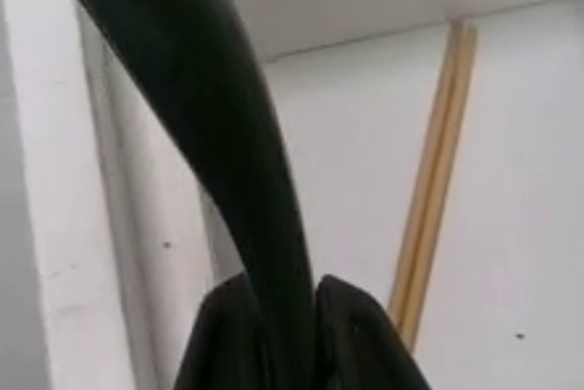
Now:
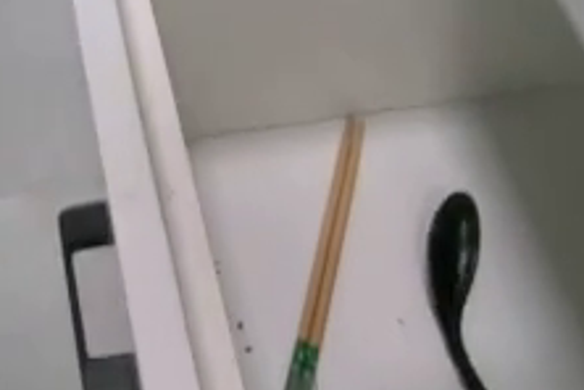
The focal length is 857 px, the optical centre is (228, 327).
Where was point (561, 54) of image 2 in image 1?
out of view
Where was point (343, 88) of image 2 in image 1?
out of view
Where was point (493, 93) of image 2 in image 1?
out of view
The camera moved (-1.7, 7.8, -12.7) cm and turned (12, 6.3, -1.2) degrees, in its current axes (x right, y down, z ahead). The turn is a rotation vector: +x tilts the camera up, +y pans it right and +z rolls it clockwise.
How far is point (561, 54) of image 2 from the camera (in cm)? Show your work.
Match in image 1: out of view, so can't triangulate
Depth ≈ 51.4 cm
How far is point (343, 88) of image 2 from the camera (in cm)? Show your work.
Match in image 1: out of view, so can't triangulate
Depth ≈ 50.9 cm
